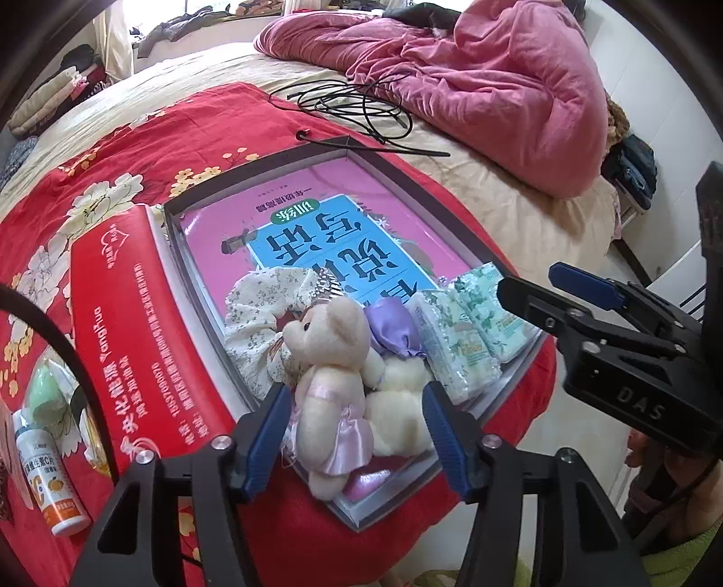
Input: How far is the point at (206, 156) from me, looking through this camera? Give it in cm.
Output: Approximately 28.4 cm.
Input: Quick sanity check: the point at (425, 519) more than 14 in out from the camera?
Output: Nope.
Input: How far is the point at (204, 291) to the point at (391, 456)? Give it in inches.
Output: Roughly 7.3 in in a straight line.
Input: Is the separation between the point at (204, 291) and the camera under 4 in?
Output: Nope.
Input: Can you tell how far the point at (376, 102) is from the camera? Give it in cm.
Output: Roughly 44.1 cm.
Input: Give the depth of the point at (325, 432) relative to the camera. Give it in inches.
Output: The depth is 4.4 in.
